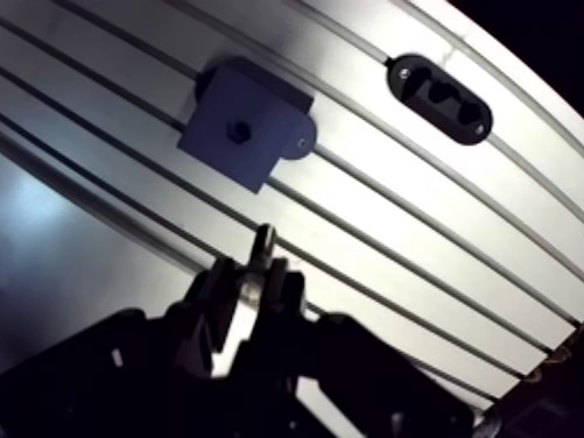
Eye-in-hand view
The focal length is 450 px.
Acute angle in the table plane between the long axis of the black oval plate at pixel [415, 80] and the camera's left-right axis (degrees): 33 degrees
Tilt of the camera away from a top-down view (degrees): 25 degrees
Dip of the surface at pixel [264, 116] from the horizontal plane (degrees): 0 degrees
